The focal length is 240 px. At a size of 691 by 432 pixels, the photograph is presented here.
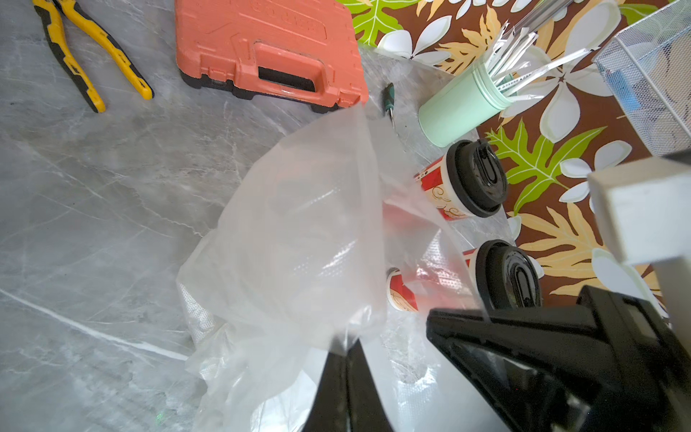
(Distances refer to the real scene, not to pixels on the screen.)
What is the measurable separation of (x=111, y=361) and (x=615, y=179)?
362mm

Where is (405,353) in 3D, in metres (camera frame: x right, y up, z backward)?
(0.095, -0.201, -0.373)

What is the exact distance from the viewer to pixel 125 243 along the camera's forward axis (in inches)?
9.54

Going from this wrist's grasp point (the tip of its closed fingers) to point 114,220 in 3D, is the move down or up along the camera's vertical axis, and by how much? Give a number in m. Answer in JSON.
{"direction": "up", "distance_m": 0.044}

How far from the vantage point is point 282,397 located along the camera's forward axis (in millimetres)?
266

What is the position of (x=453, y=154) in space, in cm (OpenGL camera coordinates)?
(12.3, 6.3, -27.2)

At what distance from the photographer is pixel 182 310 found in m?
0.251

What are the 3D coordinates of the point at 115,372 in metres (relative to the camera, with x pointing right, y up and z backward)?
(-0.204, -0.133, -0.216)

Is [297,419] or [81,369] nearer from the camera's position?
[81,369]

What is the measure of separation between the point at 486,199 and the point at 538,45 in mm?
611

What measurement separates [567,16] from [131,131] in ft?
2.861

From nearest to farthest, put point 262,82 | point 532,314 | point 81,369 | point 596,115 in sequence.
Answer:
point 532,314
point 81,369
point 262,82
point 596,115

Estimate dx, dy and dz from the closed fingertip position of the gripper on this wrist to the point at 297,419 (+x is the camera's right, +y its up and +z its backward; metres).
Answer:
(-0.052, -0.163, -0.174)

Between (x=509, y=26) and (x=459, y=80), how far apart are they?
31.4 cm

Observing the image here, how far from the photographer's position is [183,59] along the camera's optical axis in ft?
0.905

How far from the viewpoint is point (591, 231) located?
1.773 ft

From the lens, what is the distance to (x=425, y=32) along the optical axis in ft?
1.872

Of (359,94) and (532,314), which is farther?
(359,94)

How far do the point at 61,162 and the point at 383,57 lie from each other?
0.560 metres

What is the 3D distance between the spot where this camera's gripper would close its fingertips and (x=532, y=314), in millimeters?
108

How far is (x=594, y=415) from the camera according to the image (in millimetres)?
96

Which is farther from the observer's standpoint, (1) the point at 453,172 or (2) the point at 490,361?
(1) the point at 453,172

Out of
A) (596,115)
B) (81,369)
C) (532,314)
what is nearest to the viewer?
(532,314)

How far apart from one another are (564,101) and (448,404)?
66.2 centimetres

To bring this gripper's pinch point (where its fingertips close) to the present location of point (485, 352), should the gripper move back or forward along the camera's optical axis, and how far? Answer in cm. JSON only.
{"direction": "forward", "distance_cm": 4.5}

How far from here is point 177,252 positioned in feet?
0.859

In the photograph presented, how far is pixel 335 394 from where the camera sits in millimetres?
66
